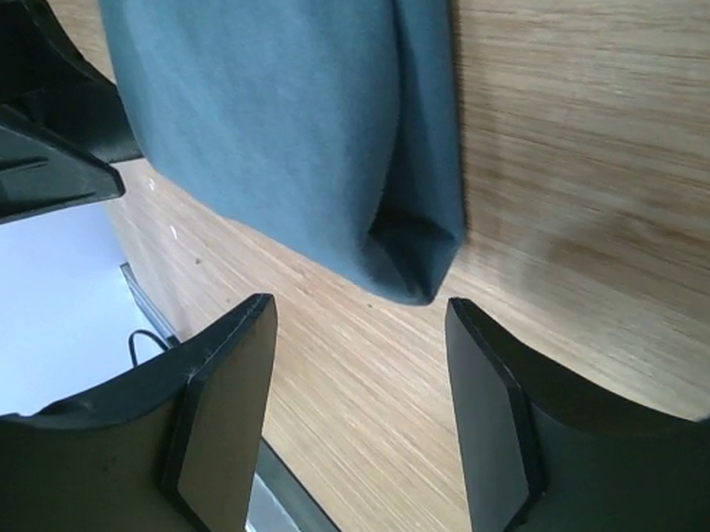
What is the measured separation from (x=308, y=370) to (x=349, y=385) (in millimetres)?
53

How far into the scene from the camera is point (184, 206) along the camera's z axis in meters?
0.405

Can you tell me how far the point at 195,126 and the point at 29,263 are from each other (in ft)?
2.492

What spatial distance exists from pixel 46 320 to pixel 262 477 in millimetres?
469

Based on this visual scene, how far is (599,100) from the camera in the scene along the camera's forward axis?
0.107 m

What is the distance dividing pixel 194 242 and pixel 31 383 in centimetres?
62.7

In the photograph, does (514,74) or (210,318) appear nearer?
(514,74)

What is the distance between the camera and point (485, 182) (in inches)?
5.66

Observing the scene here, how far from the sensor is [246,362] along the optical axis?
0.114 meters

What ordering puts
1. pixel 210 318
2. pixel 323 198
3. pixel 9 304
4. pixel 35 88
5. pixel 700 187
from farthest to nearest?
1. pixel 9 304
2. pixel 210 318
3. pixel 35 88
4. pixel 323 198
5. pixel 700 187

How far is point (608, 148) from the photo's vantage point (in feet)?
0.362

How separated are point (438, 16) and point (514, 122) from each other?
29 millimetres

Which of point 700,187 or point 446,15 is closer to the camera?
point 700,187

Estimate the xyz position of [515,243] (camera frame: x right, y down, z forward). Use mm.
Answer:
(41, -6, 145)

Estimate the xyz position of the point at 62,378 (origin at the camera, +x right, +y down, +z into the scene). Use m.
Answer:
(-0.465, 0.178, 0.916)

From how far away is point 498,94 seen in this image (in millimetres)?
127

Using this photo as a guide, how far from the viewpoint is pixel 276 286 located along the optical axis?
31.9cm

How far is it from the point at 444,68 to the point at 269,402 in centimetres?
38.3

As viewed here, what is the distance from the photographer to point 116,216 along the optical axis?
0.701 meters

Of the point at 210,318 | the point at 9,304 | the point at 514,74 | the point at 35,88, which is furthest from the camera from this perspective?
the point at 9,304

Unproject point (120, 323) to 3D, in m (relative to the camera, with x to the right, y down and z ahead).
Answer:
(-0.385, 0.093, 0.941)

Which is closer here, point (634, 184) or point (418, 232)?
point (634, 184)

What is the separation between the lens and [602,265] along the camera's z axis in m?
0.125
